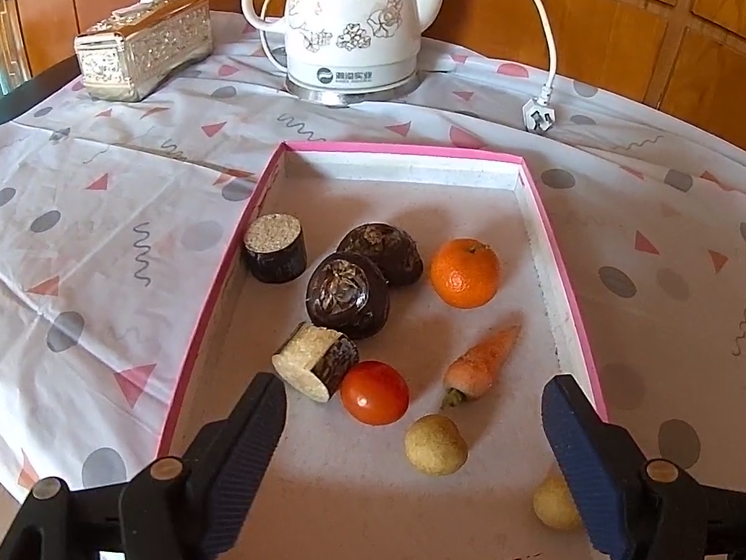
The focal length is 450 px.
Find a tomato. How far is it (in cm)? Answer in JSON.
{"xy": [374, 391], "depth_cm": 18.5}
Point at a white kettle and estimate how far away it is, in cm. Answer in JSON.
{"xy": [358, 13], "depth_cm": 37.6}
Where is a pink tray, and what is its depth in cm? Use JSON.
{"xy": [350, 539], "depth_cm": 15.7}
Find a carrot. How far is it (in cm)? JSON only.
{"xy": [470, 375], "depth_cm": 19.9}
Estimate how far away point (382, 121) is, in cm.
40.7
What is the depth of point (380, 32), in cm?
39.4
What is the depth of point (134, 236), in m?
0.278
